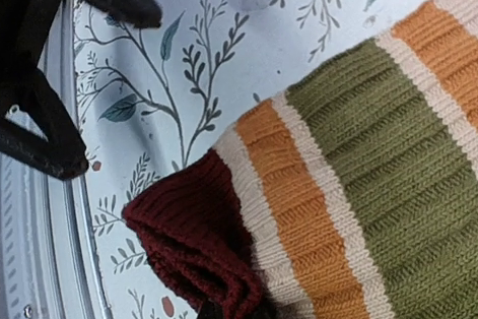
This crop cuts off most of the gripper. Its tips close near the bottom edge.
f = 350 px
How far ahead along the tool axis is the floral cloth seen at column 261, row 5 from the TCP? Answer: Approximately 3.4 inches.
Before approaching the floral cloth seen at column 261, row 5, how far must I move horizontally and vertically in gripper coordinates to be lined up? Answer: Shift 0.5 inches right and 3.1 inches up.
